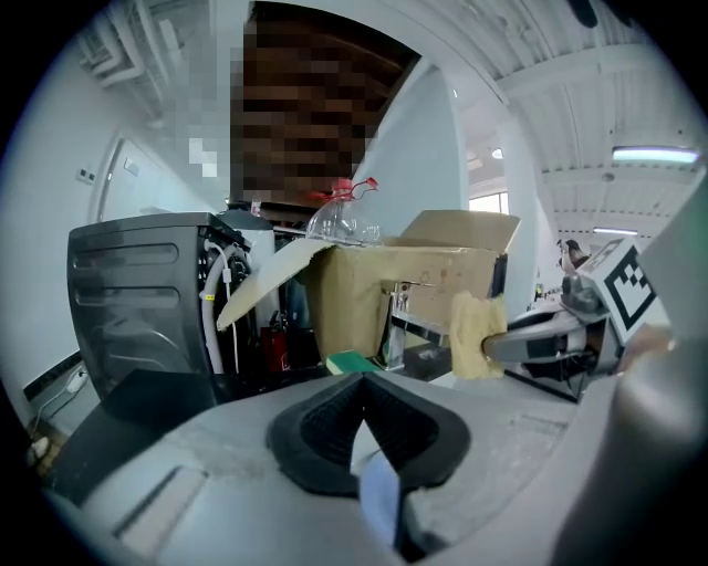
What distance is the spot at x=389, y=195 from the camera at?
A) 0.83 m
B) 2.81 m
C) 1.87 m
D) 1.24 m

D

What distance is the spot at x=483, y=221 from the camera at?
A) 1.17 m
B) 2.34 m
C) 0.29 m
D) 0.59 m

D

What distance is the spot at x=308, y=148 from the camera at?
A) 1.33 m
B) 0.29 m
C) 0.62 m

A

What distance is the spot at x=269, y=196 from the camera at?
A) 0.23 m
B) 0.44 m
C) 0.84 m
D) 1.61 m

D

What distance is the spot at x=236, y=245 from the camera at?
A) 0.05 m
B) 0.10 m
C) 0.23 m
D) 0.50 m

D

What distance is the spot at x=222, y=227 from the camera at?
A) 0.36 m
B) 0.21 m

A

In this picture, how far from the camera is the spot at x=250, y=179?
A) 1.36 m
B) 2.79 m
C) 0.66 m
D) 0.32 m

A

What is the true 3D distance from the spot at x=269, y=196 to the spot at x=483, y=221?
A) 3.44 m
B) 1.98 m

B

